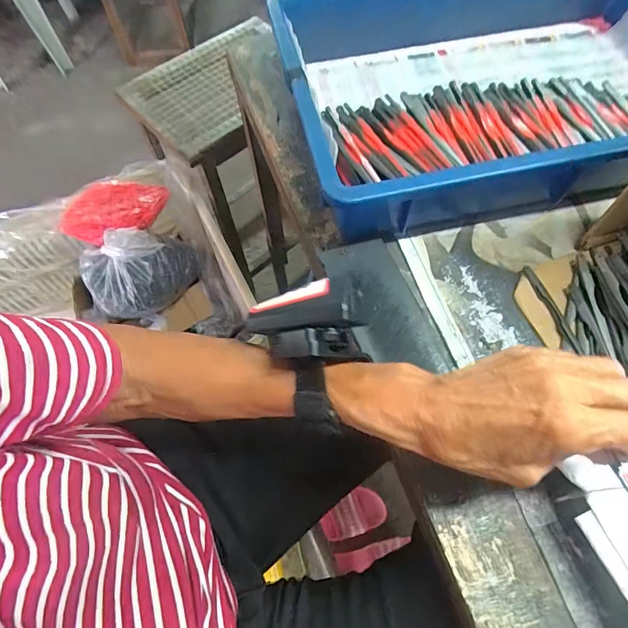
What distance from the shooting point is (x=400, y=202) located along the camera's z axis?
12.93 inches

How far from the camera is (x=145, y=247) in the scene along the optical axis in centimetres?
72.2

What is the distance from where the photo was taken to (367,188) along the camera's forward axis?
0.31 m

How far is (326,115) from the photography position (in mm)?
356

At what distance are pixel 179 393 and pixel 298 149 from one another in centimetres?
27.0

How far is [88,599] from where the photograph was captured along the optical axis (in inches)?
9.62

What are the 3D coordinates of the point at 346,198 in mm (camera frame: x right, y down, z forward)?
(24, -86, 309)

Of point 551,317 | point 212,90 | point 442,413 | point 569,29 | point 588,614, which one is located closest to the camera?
point 442,413

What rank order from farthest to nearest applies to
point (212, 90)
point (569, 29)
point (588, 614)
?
point (212, 90), point (569, 29), point (588, 614)

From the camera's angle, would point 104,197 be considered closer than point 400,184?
No

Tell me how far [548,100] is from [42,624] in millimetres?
521

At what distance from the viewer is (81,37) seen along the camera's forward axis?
138.2 cm

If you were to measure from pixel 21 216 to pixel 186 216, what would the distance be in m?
0.29

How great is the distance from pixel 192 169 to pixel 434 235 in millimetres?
472

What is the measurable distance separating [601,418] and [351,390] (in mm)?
119

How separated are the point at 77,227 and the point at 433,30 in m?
0.62

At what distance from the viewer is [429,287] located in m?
0.36

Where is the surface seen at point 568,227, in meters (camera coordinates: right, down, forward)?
(0.230, -0.078, 0.378)

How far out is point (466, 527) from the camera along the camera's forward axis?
0.28 m

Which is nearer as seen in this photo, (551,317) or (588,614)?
(588,614)

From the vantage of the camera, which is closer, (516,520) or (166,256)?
(516,520)

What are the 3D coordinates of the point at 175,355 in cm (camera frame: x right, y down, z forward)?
(-9.0, 2.7, 27.1)

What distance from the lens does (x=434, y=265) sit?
36.5cm
